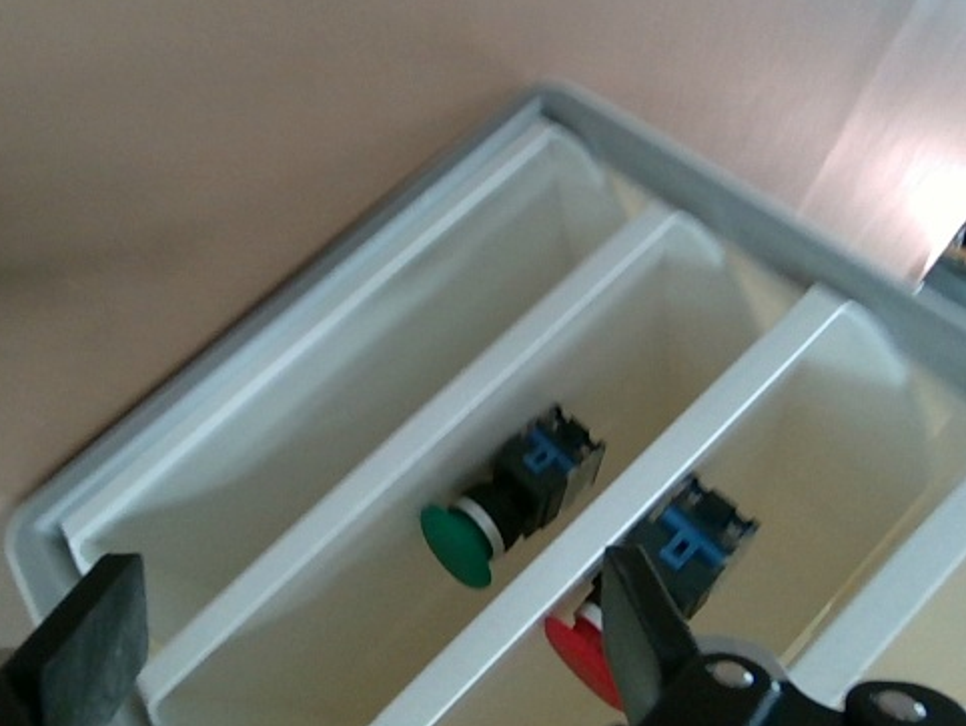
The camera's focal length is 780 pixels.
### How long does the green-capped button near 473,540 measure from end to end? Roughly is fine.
39 mm

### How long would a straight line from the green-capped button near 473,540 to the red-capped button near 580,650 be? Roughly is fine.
61 mm

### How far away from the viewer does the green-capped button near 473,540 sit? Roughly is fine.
301 mm

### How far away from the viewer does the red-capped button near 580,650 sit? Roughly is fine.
253 mm

